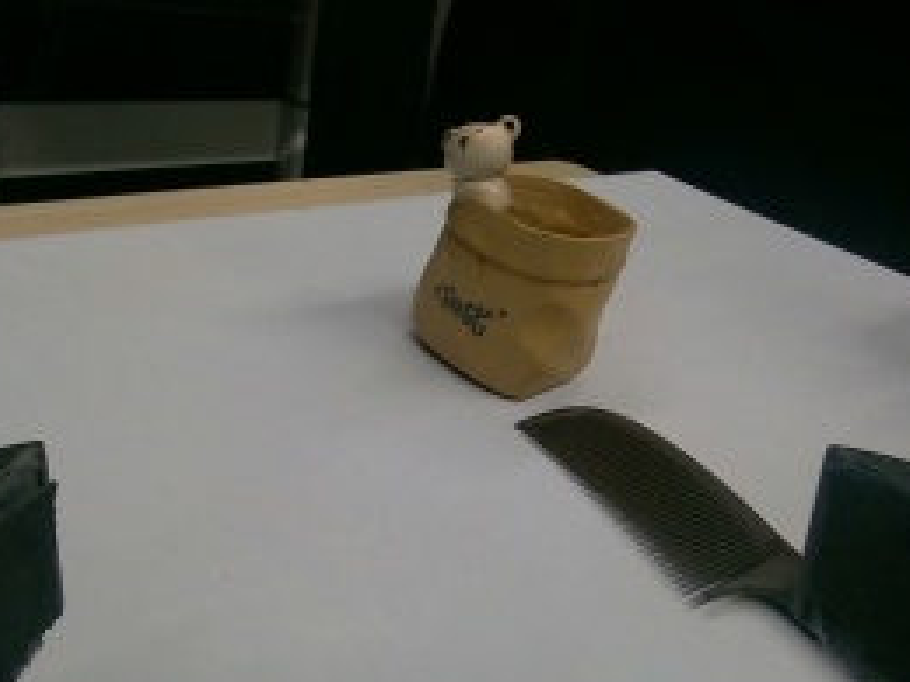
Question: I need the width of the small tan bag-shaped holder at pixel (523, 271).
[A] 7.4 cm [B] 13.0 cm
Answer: [A] 7.4 cm

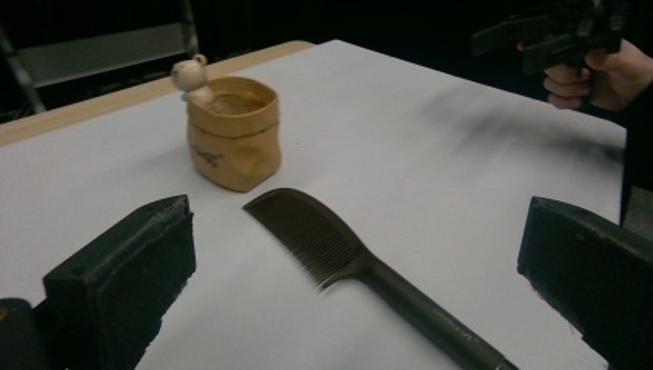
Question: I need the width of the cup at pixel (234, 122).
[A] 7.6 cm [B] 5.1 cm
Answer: [A] 7.6 cm

